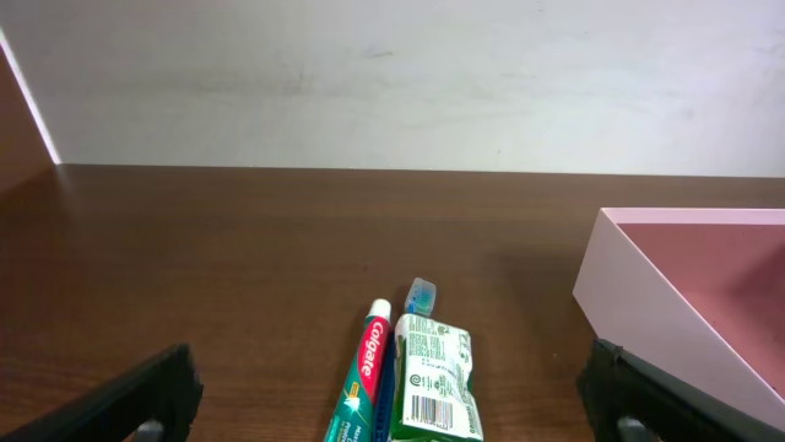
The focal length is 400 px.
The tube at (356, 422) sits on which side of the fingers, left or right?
Left
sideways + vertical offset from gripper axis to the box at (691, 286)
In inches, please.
Right: 11.1 in and down: 5.8 in
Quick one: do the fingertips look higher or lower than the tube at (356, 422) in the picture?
Higher
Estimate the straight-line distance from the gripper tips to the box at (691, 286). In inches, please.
Approximately 15.6 in
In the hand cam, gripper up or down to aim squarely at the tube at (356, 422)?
Down
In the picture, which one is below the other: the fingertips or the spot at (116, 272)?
The fingertips
